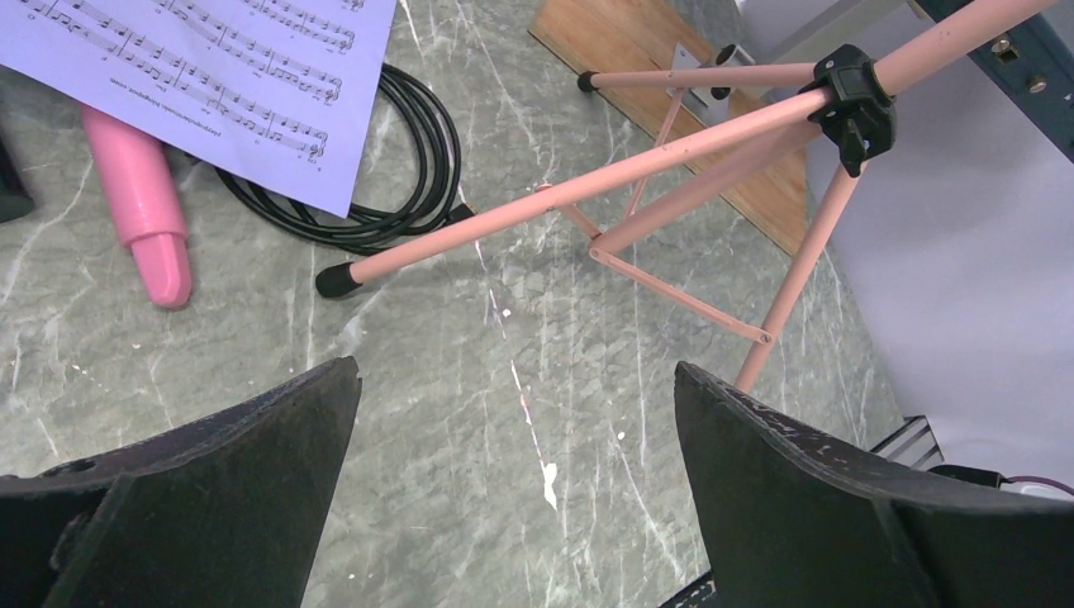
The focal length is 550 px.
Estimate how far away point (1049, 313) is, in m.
0.67
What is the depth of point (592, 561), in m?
0.41
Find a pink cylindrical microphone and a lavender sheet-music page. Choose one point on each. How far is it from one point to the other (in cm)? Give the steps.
Pink cylindrical microphone: at (128, 152), depth: about 28.6 cm
Lavender sheet-music page: at (240, 76), depth: about 33.9 cm
Difference in the image plane: about 6.9 cm
Depth difference = 33.9 - 28.6 = 5.3 cm
Distance = sqrt(difference in the image plane^2 + depth difference^2) = sqrt(6.9^2 + 5.3^2) = 8.7 cm
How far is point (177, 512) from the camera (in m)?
0.07
